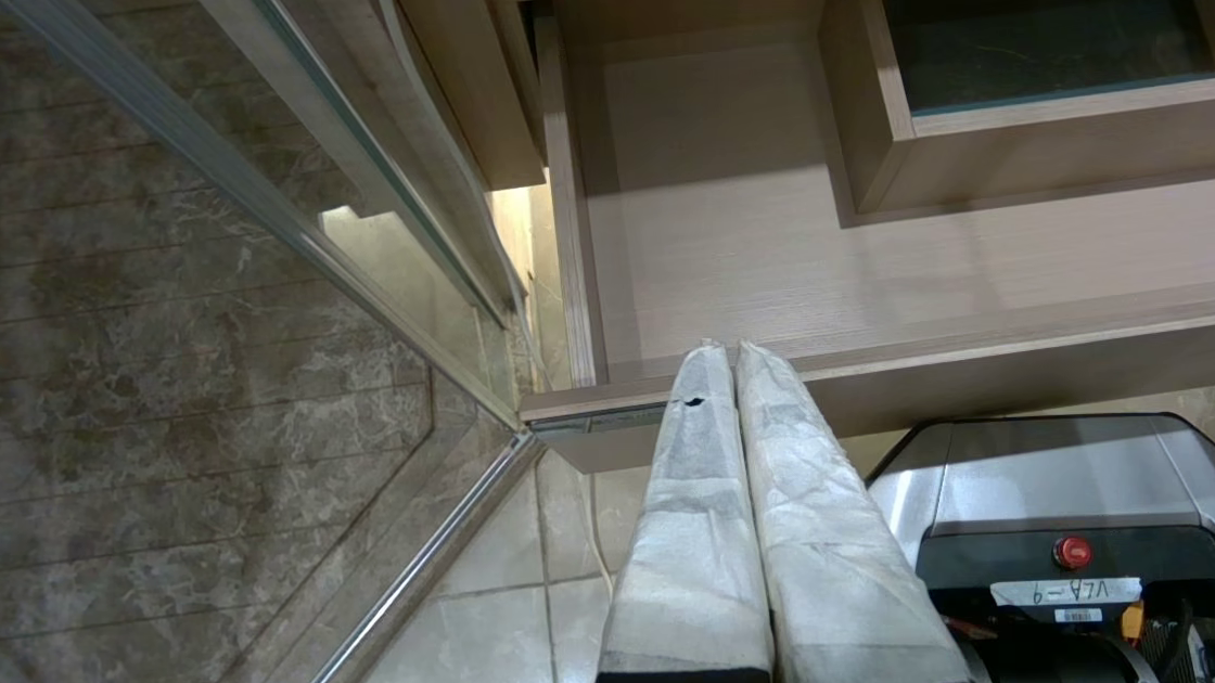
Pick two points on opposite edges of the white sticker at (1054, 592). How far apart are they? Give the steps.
Physical size ≈ 12.1 cm
Opposite edges: (993, 595), (1140, 589)
Size in pixels = sqrt((1140 - 993)^2 + (595 - 589)^2) = 147 px
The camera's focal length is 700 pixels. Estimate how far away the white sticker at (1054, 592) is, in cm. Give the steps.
Distance from the camera = focal length * physical size / size in pixels = 700 * 12.1 / 147 = 57.6 cm
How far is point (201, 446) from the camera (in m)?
0.806
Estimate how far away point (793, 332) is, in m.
0.597
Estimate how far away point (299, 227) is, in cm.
33.2
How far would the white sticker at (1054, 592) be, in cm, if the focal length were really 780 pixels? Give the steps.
Distance from the camera = focal length * physical size / size in pixels = 780 * 12.1 / 147 = 64.2 cm
